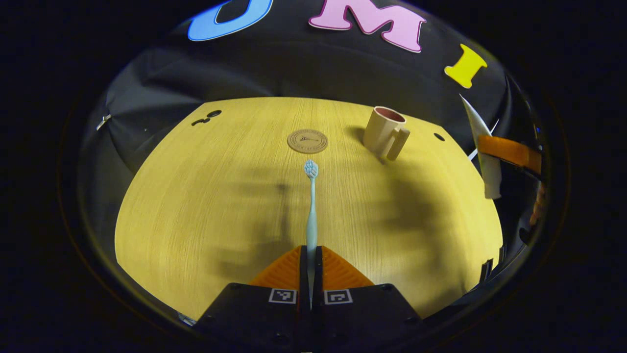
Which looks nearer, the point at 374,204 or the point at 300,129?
the point at 374,204

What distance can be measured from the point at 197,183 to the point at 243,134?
177 millimetres

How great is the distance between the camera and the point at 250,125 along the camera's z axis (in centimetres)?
37.0

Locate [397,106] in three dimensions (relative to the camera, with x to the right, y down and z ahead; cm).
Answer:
(34.0, -33.0, 49.4)

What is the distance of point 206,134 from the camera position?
0.33 meters

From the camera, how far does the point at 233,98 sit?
0.48 meters

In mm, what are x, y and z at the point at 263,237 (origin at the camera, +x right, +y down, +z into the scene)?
(-68, 90, 194)

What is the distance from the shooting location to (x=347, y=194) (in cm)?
25.7

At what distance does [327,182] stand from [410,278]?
23.7cm

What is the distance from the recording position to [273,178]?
263 mm

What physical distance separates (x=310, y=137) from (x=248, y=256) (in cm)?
30.4

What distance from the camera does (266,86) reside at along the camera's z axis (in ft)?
1.47

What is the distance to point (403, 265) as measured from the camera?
6.92 inches

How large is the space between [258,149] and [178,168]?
195 millimetres

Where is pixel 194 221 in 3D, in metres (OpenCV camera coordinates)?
(-0.186, 0.075, 0.188)

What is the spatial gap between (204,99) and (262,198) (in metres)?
0.58

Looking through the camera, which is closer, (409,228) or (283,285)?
(283,285)

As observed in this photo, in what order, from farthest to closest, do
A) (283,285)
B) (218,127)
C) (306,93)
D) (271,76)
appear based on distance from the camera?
(306,93)
(271,76)
(218,127)
(283,285)

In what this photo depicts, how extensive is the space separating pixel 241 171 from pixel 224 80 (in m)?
0.45

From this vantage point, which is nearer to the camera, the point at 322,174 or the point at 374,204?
the point at 374,204

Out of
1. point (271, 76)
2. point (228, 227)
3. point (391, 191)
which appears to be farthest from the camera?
point (271, 76)

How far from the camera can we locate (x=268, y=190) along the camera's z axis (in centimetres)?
24.7

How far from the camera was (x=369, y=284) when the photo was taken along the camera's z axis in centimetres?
7.4
